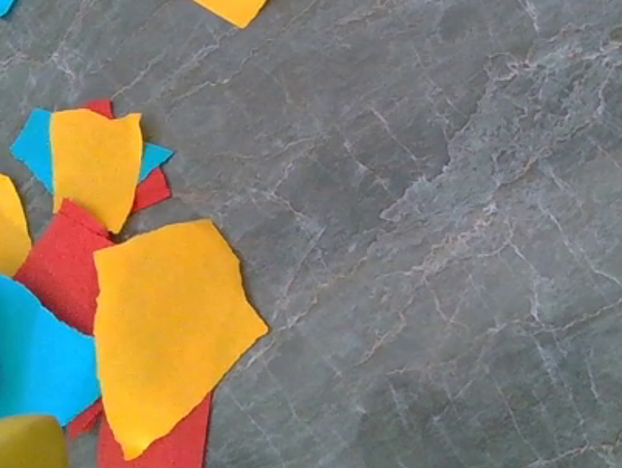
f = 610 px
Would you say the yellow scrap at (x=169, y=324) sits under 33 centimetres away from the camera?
yes
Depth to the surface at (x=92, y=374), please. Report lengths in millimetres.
about 227 millimetres
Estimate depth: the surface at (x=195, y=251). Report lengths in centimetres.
about 22.2 centimetres
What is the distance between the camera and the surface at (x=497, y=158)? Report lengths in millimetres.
about 192 millimetres
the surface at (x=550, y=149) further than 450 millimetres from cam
no
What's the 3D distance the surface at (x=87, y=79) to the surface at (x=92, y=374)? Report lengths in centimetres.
about 12.1 centimetres
